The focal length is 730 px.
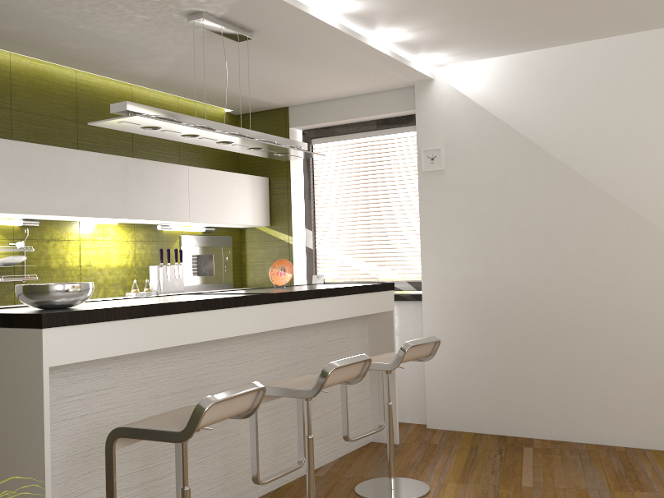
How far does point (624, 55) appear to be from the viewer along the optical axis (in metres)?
4.88

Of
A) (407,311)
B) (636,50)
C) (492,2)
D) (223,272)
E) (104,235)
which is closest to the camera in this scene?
(492,2)

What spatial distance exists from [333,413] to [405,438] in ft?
2.60

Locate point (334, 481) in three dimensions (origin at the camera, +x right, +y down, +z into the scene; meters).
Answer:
(0.02, 1.37, 4.31)

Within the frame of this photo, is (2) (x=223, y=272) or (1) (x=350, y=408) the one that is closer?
(1) (x=350, y=408)

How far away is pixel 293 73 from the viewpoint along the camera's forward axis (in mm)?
5264

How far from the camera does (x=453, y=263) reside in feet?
18.0

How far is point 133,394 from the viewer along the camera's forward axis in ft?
10.8

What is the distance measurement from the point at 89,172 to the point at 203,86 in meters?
1.26

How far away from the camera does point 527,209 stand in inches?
205

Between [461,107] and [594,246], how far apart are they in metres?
1.41

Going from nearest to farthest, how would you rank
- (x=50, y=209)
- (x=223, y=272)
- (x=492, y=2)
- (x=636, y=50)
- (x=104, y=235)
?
(x=492, y=2) → (x=50, y=209) → (x=636, y=50) → (x=104, y=235) → (x=223, y=272)

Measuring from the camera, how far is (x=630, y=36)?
191 inches

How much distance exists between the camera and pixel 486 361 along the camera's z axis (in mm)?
5360

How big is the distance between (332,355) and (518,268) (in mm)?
1512

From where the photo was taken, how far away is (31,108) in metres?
4.75

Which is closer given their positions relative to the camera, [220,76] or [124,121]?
[124,121]

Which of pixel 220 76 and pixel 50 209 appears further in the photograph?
pixel 220 76

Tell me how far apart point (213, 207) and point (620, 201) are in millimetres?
3011

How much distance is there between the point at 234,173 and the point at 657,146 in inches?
126

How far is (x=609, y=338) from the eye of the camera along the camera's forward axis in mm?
4929

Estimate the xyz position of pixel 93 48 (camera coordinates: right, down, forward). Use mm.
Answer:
(-1483, -1248, 4503)

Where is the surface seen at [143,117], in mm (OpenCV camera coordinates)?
(-871, -609, 3352)
